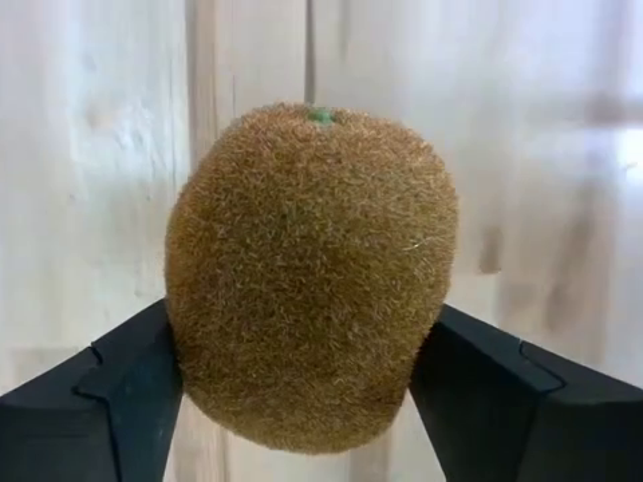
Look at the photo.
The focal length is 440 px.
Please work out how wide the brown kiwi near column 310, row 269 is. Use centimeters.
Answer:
The brown kiwi near column 310, row 269 has a width of 5.3 centimeters.
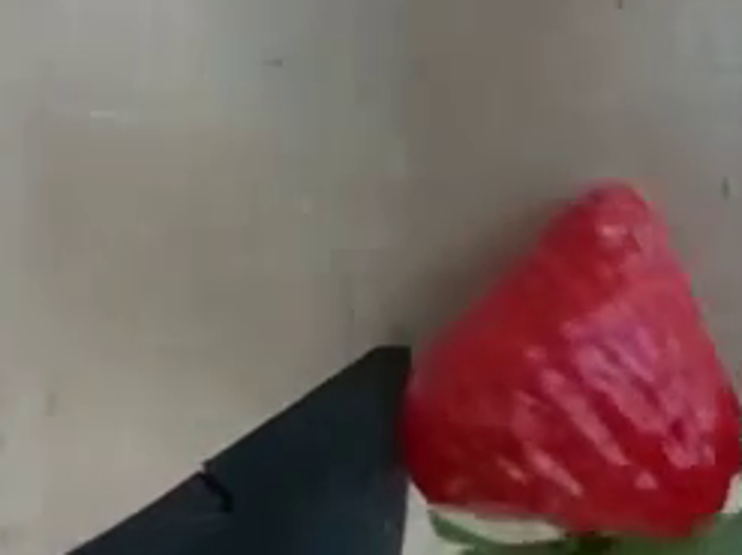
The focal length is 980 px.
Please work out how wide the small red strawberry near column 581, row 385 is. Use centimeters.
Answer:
The small red strawberry near column 581, row 385 has a width of 3.0 centimeters.
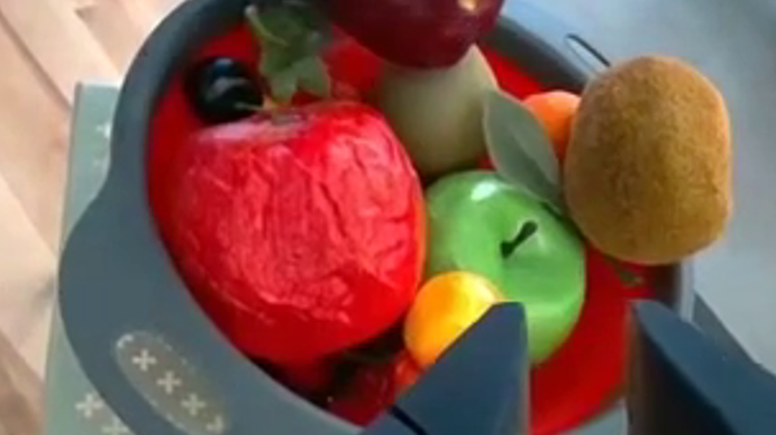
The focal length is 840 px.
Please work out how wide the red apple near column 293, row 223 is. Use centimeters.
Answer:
The red apple near column 293, row 223 has a width of 6.8 centimeters.
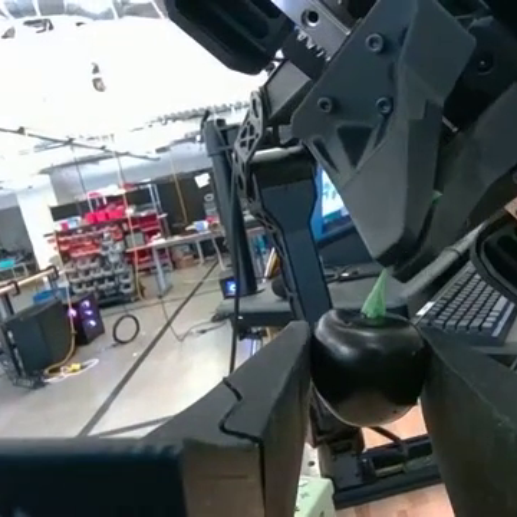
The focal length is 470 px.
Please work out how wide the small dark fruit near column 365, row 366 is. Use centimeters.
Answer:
The small dark fruit near column 365, row 366 has a width of 2.3 centimeters.
